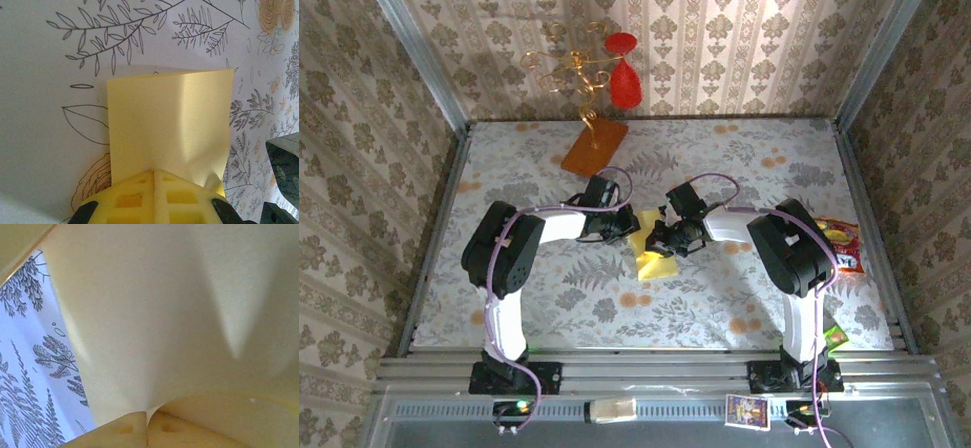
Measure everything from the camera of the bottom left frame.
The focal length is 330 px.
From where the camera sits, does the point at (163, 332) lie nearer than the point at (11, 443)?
yes
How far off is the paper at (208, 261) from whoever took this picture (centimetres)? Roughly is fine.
The depth of the paper at (208, 261) is 6 cm.
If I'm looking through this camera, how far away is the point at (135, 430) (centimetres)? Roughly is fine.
The point at (135, 430) lies at roughly 8 cm from the camera.
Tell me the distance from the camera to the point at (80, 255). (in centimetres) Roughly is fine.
Relative to the camera, the point at (80, 255) sits at a depth of 9 cm.
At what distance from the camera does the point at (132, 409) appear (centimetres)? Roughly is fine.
The depth of the point at (132, 409) is 10 cm.
